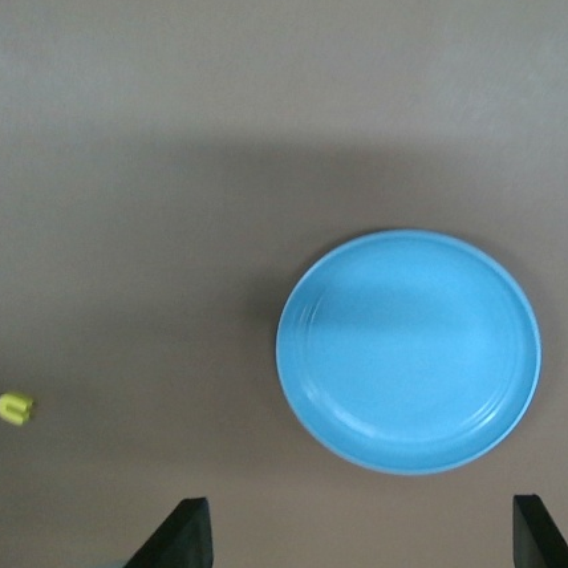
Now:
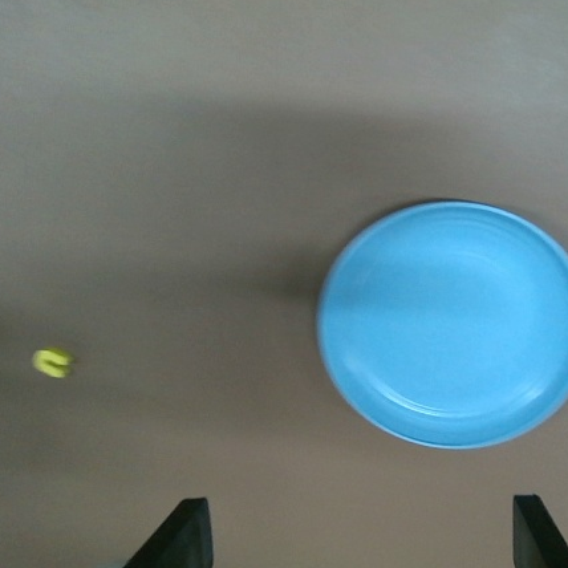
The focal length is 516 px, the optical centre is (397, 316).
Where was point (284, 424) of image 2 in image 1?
[249, 456]
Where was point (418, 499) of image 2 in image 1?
[388, 526]
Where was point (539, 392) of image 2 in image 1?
[494, 412]
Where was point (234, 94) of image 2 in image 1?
[183, 137]
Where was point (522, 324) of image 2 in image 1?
[475, 345]
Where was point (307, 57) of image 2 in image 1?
[251, 99]
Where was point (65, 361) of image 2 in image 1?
[26, 405]
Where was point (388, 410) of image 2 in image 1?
[350, 437]
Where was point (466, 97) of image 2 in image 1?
[405, 130]
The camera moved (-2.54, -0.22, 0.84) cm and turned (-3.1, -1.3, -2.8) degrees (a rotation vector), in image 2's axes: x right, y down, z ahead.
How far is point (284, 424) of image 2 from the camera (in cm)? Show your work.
Same point in image 1: (249, 456)
Lens distortion: small
Without the rotation = (249, 456) rotated by (3.1, 1.3, 2.8) degrees = (258, 419)
Parallax in x = 258 - 284 = -26 px
Pixels from centre = 258 - 397 = -139 px
Depth = (focal length * move right - pixels from centre * move ahead) / parallax = (516 * (-2.54) - (-139) * 0.84) / (-26) = (-1310.64 - (-116.76)) / (-26) = -1193.88 / (-26) = 45.9 cm
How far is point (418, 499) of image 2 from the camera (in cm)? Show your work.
Same point in image 1: (388, 526)
Lens distortion: small
Without the rotation = (388, 526) rotated by (3.1, 1.3, 2.8) degrees = (390, 494)
Parallax in x = 390 - 418 = -28 px
Pixels from centre = 390 - 397 = -7 px
Depth = (focal length * move right - pixels from centre * move ahead) / parallax = (516 * (-2.54) - (-7) * 0.84) / (-28) = (-1310.64 - (-5.88)) / (-28) = -1304.76 / (-28) = 46.6 cm
